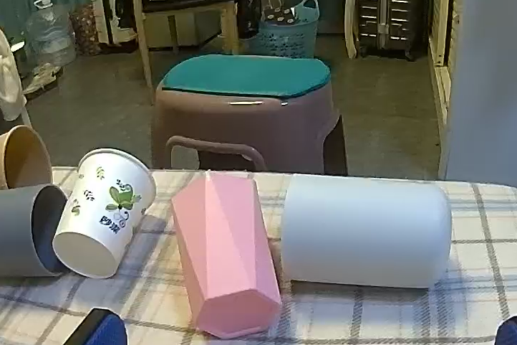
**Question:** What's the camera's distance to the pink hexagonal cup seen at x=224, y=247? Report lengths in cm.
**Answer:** Roughly 25.6 cm.

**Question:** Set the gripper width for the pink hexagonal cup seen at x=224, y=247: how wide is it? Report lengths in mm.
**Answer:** Roughly 56 mm.

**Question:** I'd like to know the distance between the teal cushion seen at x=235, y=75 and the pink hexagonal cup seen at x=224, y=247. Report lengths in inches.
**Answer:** Roughly 22.7 in.

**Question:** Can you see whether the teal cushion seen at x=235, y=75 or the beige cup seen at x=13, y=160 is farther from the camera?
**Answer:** The teal cushion.

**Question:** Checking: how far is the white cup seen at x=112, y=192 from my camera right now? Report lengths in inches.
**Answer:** Roughly 12.0 in.

